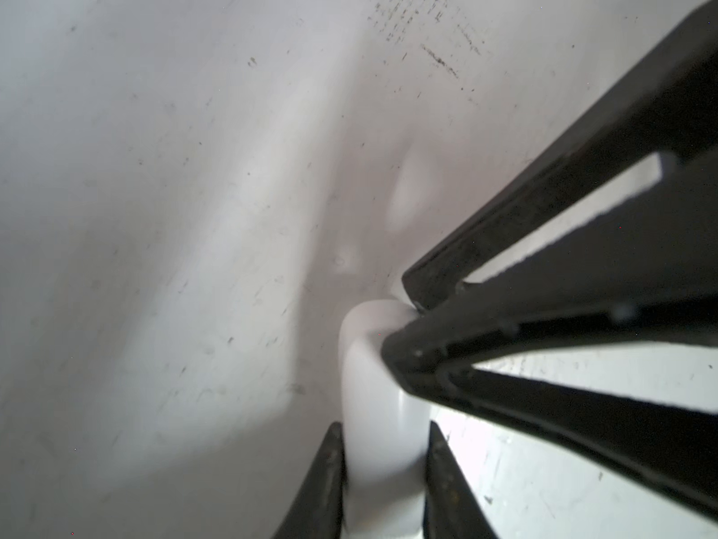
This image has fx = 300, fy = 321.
Hey, which is nearer the camera, the surface at (441, 69) or the surface at (173, 183)? The surface at (173, 183), by the look of it.
Compared with the surface at (351, 258), is the surface at (349, 489) farther from the camera? (Y/N) N
Roughly how far is the surface at (441, 69) from the surface at (121, 368) in the actual scene in cm? Around 16.2cm, point to point.
Please report the distance between the lens and the surface at (280, 377). (Unit: cm) It's about 10.5cm away.
How far apart, point to point, are the surface at (349, 489) and the surface at (173, 183) in cm? Estimated: 10.7cm.
Can you tell how far the surface at (158, 158) is from the camera in cm? About 11.3cm.
Tell me the distance from the viewpoint to the surface at (121, 368). (Unit: cm) Close to 10.1cm.
